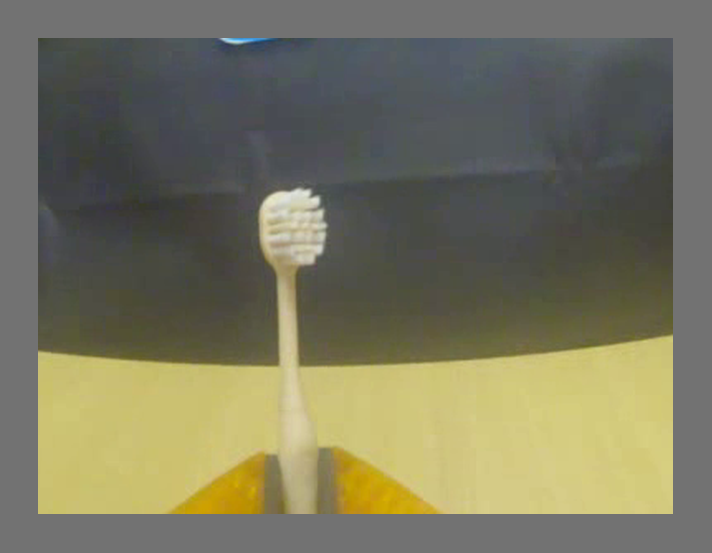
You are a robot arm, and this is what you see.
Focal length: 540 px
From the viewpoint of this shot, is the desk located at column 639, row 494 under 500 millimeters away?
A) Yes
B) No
A
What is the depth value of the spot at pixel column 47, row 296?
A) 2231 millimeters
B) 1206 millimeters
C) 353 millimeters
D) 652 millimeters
D
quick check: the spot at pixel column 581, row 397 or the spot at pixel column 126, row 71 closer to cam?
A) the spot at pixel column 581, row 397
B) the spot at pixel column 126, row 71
A
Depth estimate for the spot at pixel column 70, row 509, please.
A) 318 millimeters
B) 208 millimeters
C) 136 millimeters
A
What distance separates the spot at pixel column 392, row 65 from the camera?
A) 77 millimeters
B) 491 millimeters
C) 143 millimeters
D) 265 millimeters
B
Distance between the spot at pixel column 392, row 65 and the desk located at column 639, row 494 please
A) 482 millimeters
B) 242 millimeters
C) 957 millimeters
A
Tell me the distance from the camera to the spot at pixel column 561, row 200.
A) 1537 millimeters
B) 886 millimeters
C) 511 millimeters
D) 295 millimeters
C
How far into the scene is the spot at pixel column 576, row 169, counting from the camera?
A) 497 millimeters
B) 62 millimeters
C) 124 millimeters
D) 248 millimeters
A
